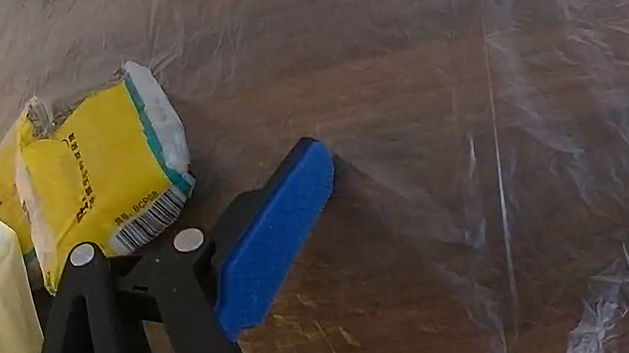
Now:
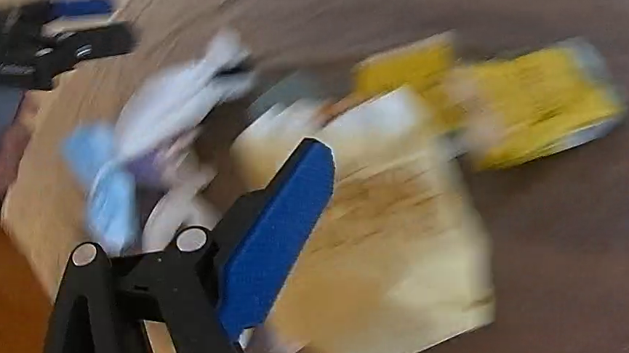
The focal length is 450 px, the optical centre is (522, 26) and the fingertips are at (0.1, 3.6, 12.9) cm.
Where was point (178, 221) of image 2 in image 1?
out of view
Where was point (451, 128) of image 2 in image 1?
[27, 249]
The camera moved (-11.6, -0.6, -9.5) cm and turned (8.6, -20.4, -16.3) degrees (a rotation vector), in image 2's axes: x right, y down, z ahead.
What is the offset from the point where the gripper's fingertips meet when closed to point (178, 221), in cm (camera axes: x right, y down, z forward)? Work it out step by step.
In image 1: out of view, so can't triangulate
Estimated depth ≈ 17.8 cm
Right of the camera ≈ -19.2 cm
Down from the camera ≈ 11.0 cm
Offset = (right, down, depth) - fingertips = (-19.2, 11.0, 17.8) - (0.1, 3.6, 12.9) = (-19.3, 7.4, 4.9) cm
Between the fingers? no
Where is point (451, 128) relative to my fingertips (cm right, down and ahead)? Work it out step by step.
In image 1: (27, 249)
Lens distortion: too large to triangulate
Estimated depth ≈ 20.5 cm
Right of the camera ≈ -3.3 cm
Down from the camera ≈ 4.8 cm
Offset = (right, down, depth) - fingertips = (-3.3, 4.8, 20.5) - (0.1, 3.6, 12.9) = (-3.4, 1.2, 7.6) cm
Between the fingers? no
